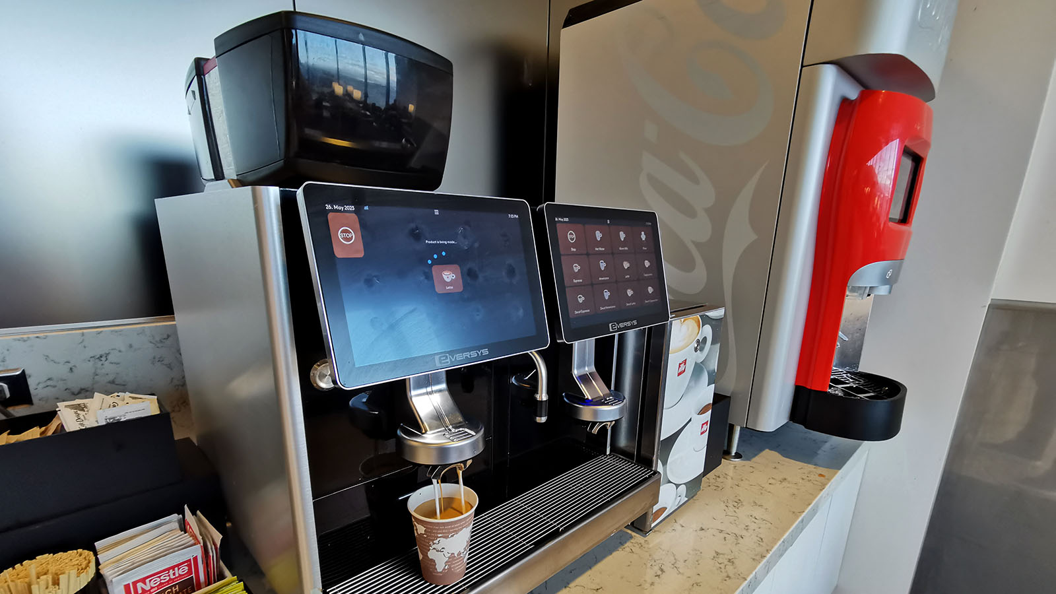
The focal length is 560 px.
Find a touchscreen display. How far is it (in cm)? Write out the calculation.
Location: (420, 280)
Endpoints: (311, 257), (541, 301)
Apparent span = sqrt((541 - 311)^2 + (301 - 257)^2) = 234 px
Actual span: about 21.8 cm
Distance = focal length * actual span / apparent span = 560 * 21.8 / 234 = 52.2 cm
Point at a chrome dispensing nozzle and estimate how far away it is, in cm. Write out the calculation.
Location: (536, 386)
Endpoints: (529, 351), (543, 422)
Apparent span = sqrt((543 - 529)^2 + (422 - 351)^2) = 72 px
Actual span: about 8.6 cm
Distance = focal length * actual span / apparent span = 560 * 8.6 / 72 = 66.9 cm
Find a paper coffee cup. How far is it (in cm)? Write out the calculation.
Location: (441, 536)
Endpoints: (441, 485), (445, 585)
Apparent span = sqrt((445 - 441)^2 + (585 - 485)^2) = 100 px
Actual span: about 9.7 cm
Distance = focal length * actual span / apparent span = 560 * 9.7 / 100 = 54.3 cm
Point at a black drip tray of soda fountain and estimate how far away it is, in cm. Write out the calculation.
Location: (853, 406)
Endpoints: (792, 407), (905, 404)
Apparent span = sqrt((905 - 792)^2 + (407 - 404)^2) = 113 px
Actual span: about 20.4 cm
Distance = focal length * actual span / apparent span = 560 * 20.4 / 113 = 101.1 cm
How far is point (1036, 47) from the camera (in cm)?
107.0
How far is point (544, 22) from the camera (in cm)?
132.6
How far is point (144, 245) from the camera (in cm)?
81.8
